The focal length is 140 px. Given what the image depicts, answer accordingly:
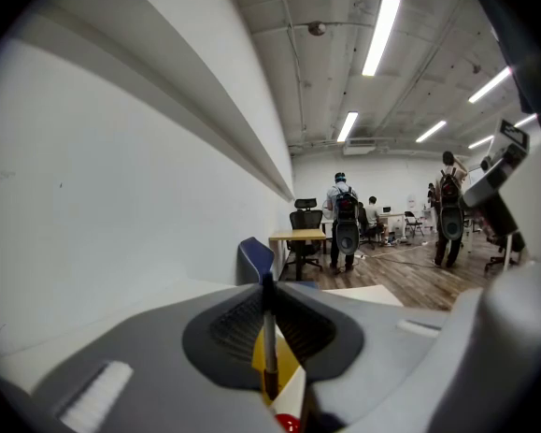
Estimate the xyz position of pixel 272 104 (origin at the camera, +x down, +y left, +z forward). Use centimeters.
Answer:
(-157.2, -3.7, 165.5)

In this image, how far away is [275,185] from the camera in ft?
7.086

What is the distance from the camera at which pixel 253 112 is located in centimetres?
79.1

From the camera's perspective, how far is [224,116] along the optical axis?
602mm

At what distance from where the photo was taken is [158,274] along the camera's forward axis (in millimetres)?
324

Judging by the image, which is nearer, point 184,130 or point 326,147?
point 184,130

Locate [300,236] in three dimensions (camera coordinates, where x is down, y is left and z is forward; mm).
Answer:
(219, -334, 1543)

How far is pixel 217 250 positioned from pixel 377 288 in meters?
0.626

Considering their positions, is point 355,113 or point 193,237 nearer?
point 193,237

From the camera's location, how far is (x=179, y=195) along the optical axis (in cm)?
43.5

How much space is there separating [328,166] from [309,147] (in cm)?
93.0

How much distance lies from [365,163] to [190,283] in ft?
17.823

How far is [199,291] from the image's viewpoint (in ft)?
1.116

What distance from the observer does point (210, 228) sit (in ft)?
1.953

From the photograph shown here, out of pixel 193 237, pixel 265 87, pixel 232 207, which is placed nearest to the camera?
pixel 193 237

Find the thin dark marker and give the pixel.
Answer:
(267, 339)

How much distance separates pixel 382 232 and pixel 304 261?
8.200 feet

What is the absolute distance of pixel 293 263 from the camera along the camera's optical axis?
242.5 centimetres
